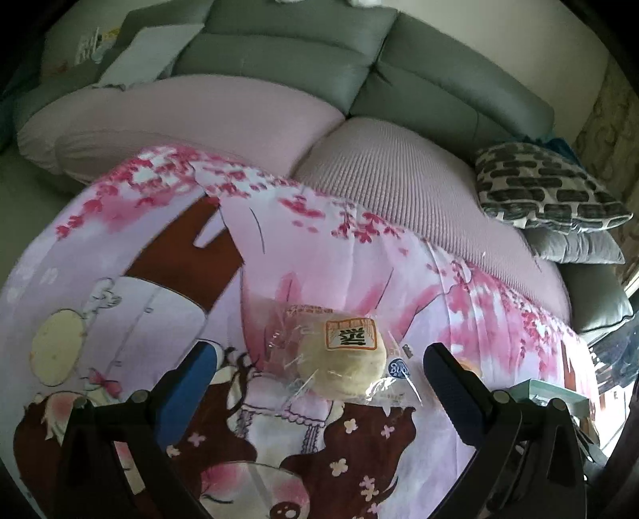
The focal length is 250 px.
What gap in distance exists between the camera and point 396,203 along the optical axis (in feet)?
1.09

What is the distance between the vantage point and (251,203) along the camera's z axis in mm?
236

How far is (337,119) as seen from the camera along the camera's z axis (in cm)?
62.7

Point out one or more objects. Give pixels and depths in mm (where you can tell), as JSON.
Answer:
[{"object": "clear wrapper", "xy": [340, 365]}, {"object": "pink cartoon cloth", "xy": [360, 256], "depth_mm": 239}]

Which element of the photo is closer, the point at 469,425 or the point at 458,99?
the point at 469,425

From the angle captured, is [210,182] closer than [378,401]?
No

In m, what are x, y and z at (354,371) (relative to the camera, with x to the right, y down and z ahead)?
(0.020, 0.053, 0.127)

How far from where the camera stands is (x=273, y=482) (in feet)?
0.36

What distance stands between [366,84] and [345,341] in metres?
0.85

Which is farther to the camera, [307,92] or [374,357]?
[307,92]

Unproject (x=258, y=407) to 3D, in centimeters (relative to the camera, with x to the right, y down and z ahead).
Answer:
(-3.8, 8.5, 13.7)

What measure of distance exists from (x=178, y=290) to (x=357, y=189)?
10.75 inches

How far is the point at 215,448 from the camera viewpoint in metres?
0.11

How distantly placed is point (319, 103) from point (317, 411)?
771 mm

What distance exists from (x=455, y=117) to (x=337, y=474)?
3.075ft

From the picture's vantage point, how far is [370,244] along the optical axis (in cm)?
25.3

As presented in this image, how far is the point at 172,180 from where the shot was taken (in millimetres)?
223

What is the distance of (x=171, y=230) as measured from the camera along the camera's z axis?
18.2 centimetres
